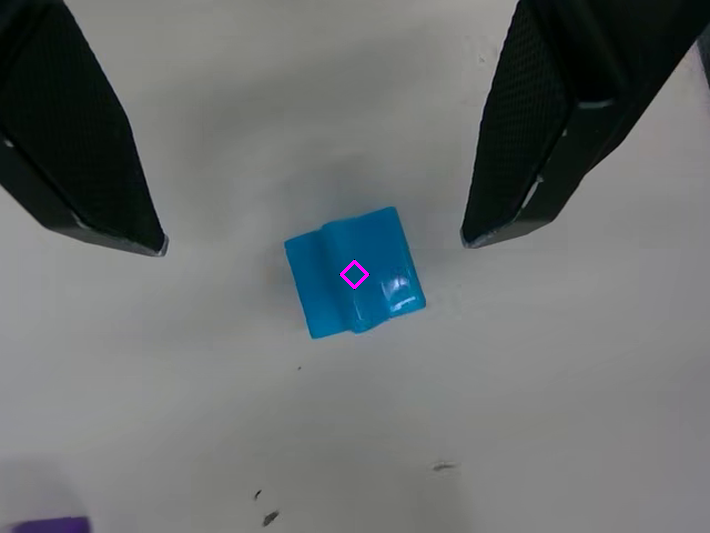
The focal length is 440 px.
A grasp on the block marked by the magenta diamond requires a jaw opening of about 1.3 inches.
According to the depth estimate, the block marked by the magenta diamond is 4.5 inches from the camera.
